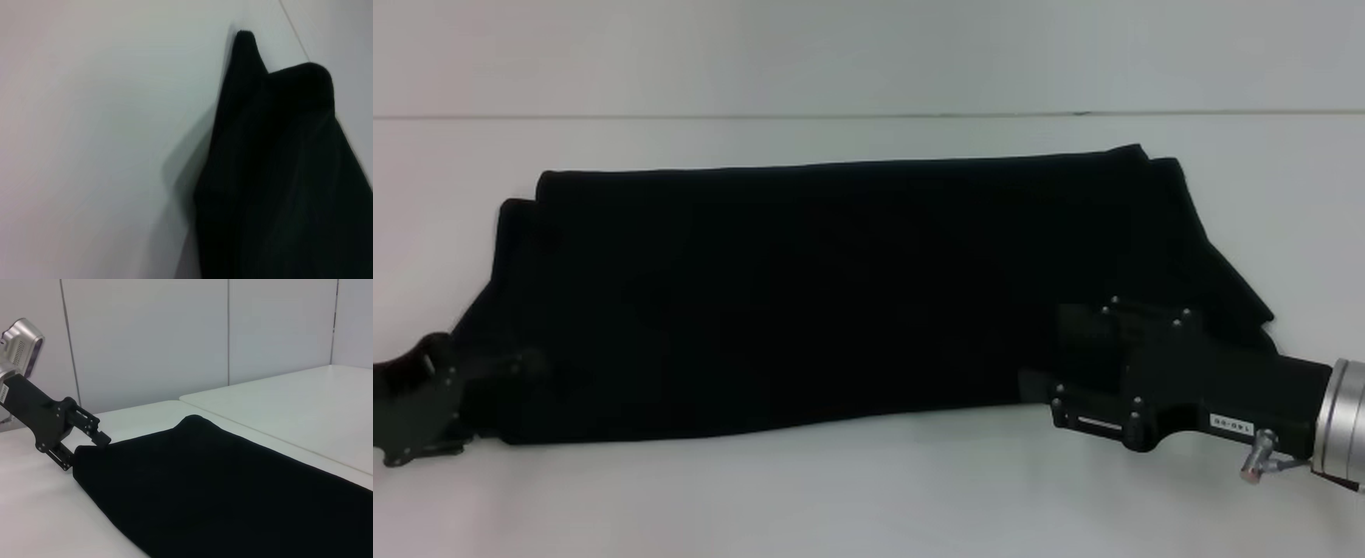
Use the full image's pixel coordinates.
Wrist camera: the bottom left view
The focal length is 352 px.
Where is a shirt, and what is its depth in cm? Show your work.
Position in the image: (233, 494)
Opposite edges: (81, 486), (360, 486)
Size in the image = 360 − 81 = 279 px
Physical size ≈ 34.6 cm
Depth = focal length × physical size ÷ size in the image = 352 × 34.6 ÷ 279 = 43.7 cm
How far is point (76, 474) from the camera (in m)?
0.48
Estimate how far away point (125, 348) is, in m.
0.83
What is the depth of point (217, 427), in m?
0.64
